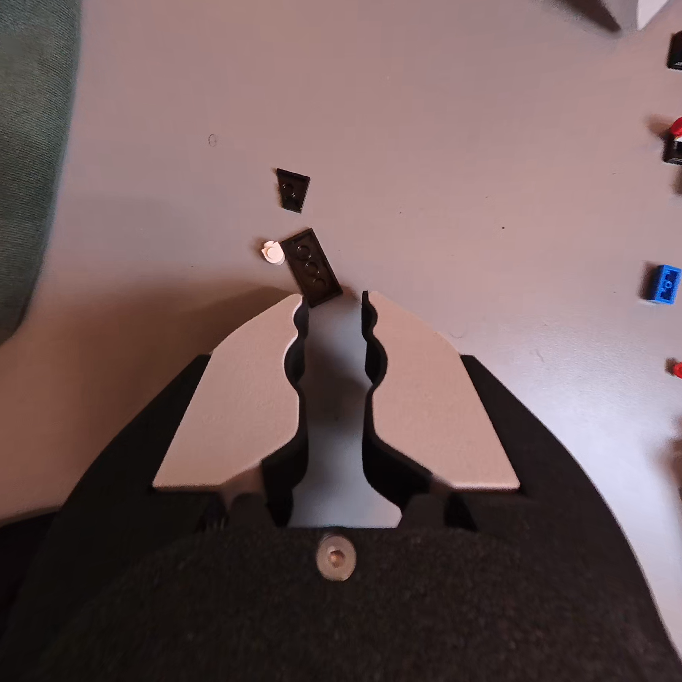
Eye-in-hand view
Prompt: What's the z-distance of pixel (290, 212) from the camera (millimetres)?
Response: 148

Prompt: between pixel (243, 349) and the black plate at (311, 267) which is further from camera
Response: black plate at (311, 267)

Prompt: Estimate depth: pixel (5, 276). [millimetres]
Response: 133

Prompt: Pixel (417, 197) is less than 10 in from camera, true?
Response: Yes.

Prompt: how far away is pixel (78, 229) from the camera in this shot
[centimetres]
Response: 14.7

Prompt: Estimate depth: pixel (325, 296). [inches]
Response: 5.9

